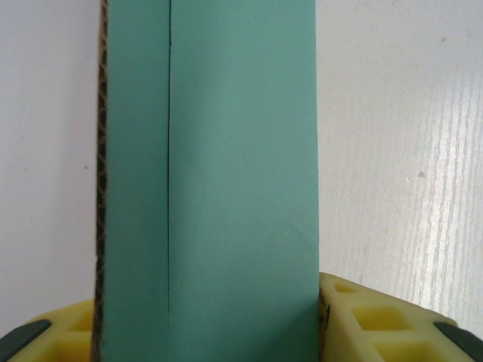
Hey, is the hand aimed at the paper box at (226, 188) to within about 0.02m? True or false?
False
